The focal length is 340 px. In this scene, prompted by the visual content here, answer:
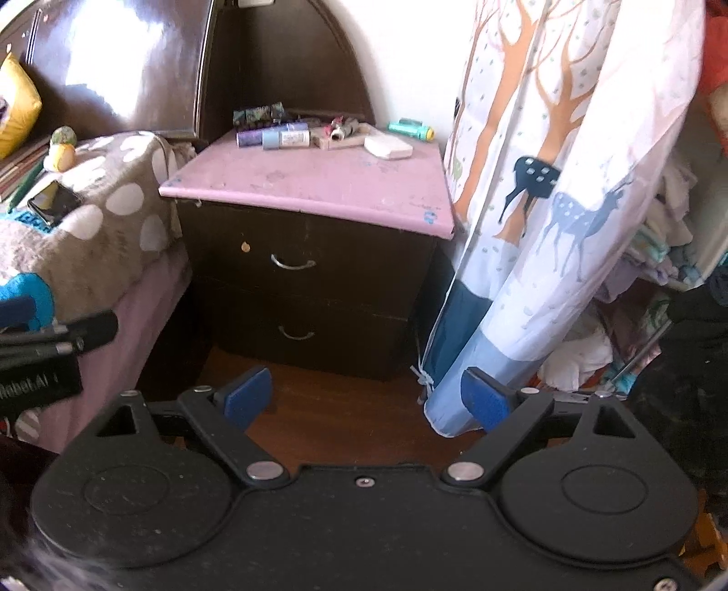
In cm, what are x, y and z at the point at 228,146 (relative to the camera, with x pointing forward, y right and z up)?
(59.5, -28.1, 30.5)

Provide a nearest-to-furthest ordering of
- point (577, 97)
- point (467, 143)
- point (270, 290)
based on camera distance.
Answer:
1. point (577, 97)
2. point (467, 143)
3. point (270, 290)

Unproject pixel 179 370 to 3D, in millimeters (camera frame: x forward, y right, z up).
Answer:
(662, -420, -163)

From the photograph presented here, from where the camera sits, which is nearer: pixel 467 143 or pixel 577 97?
pixel 577 97

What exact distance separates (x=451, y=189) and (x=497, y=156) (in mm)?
152

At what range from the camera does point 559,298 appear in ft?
1.21

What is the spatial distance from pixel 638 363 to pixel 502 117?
74.5 cm

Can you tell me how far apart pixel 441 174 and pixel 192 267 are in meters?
0.51

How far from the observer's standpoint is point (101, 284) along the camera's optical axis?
416 millimetres

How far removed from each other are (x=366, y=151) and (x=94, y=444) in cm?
65.9

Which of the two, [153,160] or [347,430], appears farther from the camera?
[347,430]

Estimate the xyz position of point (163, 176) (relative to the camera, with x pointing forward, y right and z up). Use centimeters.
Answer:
(54.1, -39.7, 23.6)

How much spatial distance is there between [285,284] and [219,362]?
35.6 centimetres

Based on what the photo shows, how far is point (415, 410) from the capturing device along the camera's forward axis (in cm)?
78.6

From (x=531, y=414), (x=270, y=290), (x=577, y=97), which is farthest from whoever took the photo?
(x=270, y=290)

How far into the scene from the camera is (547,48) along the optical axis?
266mm

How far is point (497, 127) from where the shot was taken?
378 mm

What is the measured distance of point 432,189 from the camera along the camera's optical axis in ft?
1.78

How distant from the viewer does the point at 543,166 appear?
355 millimetres

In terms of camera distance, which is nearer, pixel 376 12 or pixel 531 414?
pixel 531 414

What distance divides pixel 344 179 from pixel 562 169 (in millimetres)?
334

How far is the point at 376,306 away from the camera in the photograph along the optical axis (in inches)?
24.20

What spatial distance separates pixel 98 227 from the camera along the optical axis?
1.324 feet
